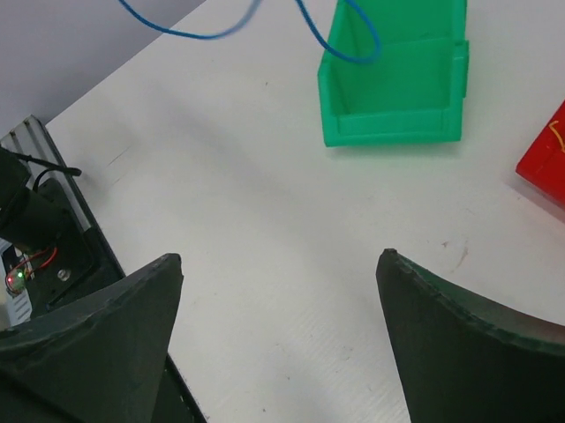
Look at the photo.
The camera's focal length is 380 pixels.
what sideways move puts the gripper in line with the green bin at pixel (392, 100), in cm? right by 11.7cm
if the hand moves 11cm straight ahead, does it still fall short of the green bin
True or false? true
